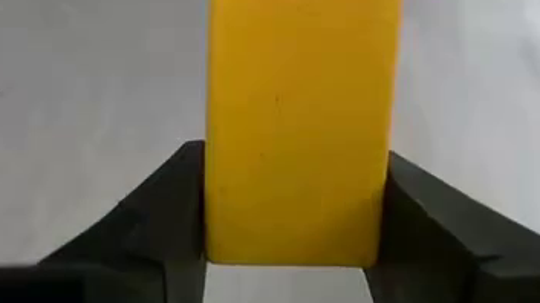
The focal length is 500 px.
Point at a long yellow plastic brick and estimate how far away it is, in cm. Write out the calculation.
Position in the image: (305, 75)
Edges: (208, 76), (393, 81)
Span in pixels = sqrt((393 - 208)^2 + (81 - 76)^2) = 185 px
Physical span ≈ 2.8 cm
Depth = focal length * physical span / span in pixels = 500 * 2.8 / 185 = 7.6 cm
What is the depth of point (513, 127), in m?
0.174
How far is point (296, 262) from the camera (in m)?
0.081
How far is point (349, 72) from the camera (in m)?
0.075
